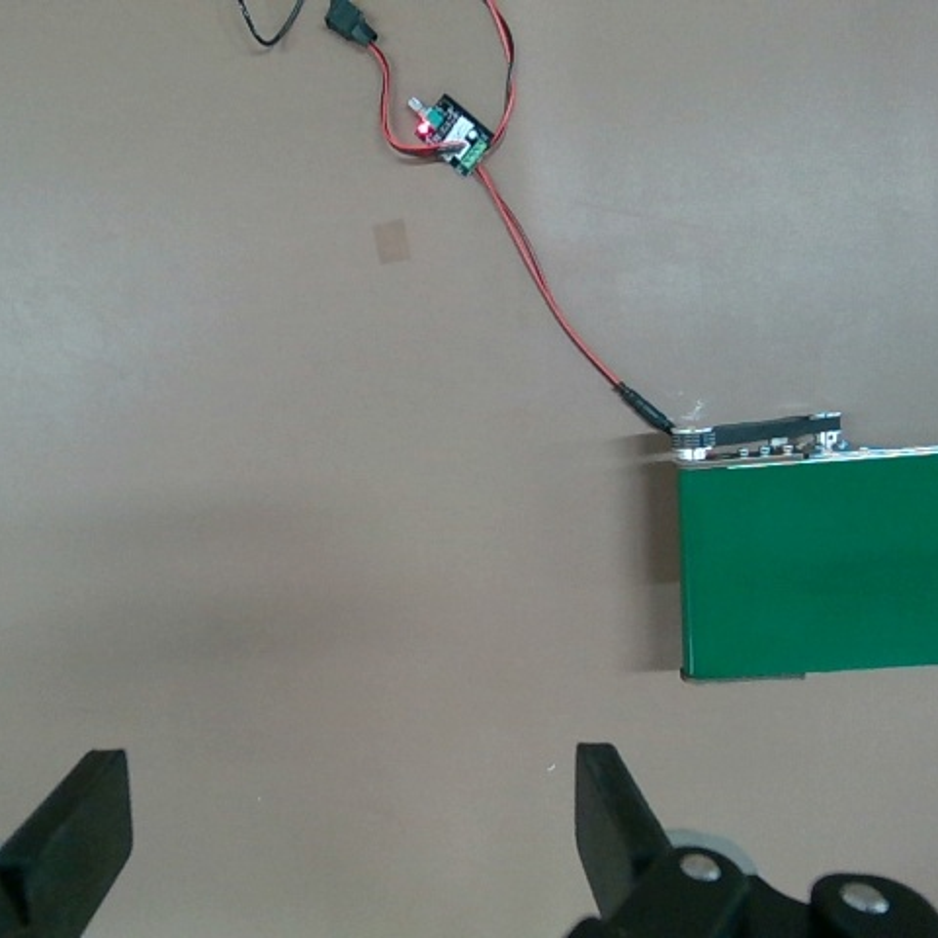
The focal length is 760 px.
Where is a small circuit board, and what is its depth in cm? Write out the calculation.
Position in the image: (444, 122)
Edges: (413, 100), (482, 158)
Size in the image = sqrt((482 - 413)**2 + (158 - 100)**2) = 90 px
Actual size ~ 6.6 cm
Depth = focal length * actual size / size in the image = 760 * 6.6 / 90 = 55.7 cm
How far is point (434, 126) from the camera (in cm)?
54.2
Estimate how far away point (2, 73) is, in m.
0.565
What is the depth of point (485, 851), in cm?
63.5
